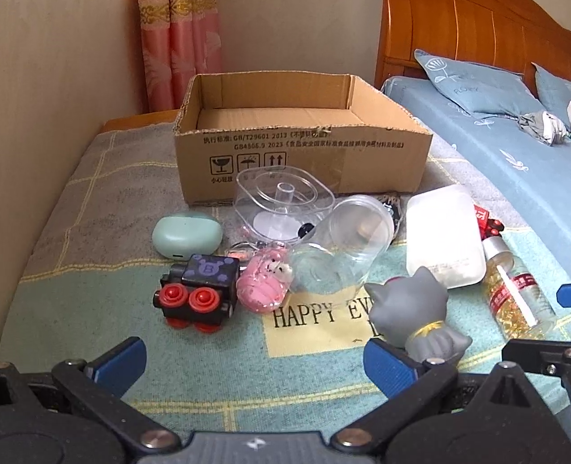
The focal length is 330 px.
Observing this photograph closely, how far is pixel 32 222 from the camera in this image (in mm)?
275

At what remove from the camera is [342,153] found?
0.310 meters

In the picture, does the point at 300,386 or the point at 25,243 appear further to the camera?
the point at 25,243

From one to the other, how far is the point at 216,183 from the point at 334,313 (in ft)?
0.528

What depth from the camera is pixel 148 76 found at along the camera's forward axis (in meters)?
0.736

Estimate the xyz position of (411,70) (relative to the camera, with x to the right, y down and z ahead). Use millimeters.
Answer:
(572, -724, 1297)

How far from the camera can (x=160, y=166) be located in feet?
1.203

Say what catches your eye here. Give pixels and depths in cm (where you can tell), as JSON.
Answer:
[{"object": "black toy train", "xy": [199, 292], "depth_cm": 20.7}, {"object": "pink toy", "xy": [264, 284], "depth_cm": 22.2}, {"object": "wooden headboard", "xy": [474, 32], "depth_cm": 122.0}, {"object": "clear jar", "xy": [342, 242]}, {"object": "empty cardboard box", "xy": [304, 139], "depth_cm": 29.5}, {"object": "mint case", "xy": [186, 234], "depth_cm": 26.1}]

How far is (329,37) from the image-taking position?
1.349 metres

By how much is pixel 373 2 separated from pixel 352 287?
1542mm

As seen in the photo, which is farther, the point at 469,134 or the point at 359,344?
the point at 469,134

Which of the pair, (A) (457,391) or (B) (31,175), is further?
(B) (31,175)

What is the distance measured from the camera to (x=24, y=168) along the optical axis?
0.858ft

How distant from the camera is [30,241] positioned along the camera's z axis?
268 mm

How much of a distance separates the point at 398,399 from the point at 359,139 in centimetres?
26.8

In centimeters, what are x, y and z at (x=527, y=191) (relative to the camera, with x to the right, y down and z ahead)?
(59.9, -11.5, 66.3)

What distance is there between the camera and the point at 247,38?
1292mm

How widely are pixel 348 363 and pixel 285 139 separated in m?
0.193
